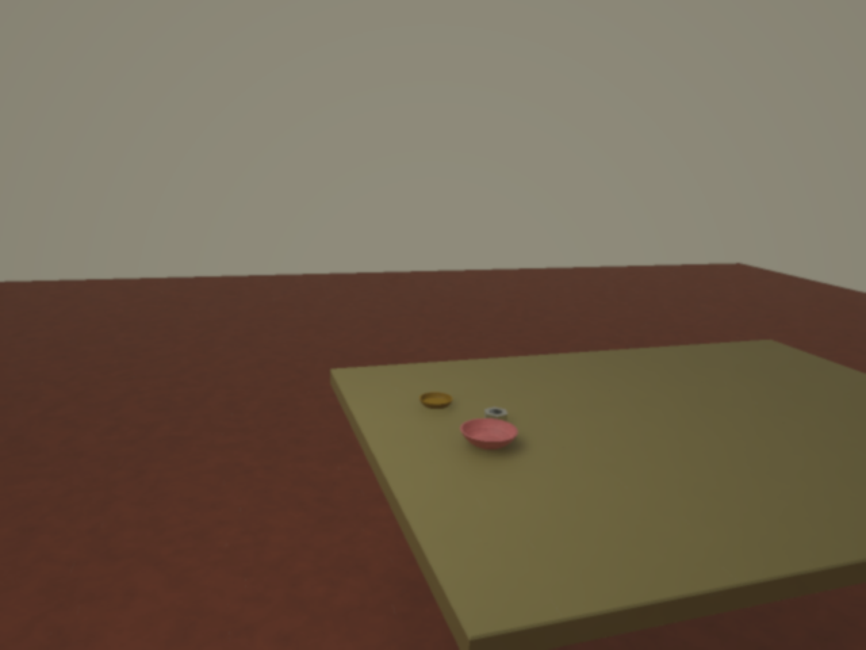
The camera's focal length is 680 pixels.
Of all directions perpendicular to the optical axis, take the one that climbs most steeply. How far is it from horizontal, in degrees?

75°.

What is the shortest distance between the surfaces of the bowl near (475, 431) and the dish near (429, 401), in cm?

9.5 cm.

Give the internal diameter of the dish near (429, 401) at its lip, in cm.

5.0 cm.

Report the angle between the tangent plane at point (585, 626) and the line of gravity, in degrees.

0°.

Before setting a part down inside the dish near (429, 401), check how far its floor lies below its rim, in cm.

0.8 cm.

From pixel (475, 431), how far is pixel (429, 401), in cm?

14.2 cm.

